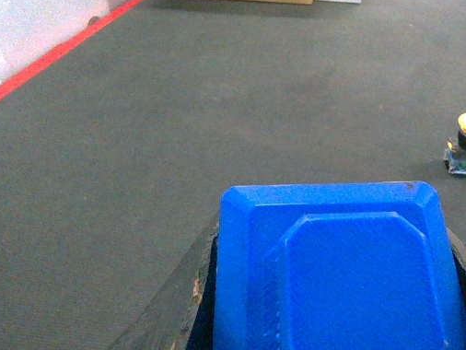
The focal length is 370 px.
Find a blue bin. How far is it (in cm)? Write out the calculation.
Pixel: (329, 266)
Endpoints: (217, 266), (454, 266)
Span in pixels = 454 - 217 = 237 px
Real span ≈ 4.6 cm
Depth = focal length * real span / span in pixels = 370 * 4.6 / 237 = 7.2 cm
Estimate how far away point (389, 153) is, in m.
0.522
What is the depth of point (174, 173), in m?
0.486
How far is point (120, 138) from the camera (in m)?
0.548
